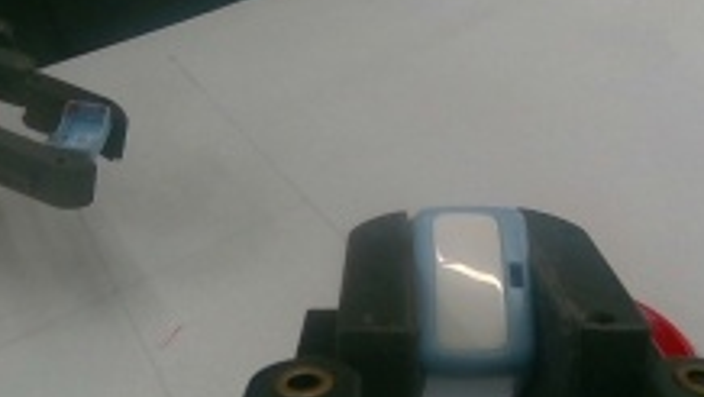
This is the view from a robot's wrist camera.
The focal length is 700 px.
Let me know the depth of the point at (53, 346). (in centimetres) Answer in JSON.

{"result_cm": 28.2}

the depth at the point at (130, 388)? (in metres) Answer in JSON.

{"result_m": 0.259}

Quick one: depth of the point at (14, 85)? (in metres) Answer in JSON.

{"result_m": 0.286}

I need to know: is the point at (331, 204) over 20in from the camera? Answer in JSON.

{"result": false}

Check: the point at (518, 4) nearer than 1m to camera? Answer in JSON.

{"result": true}

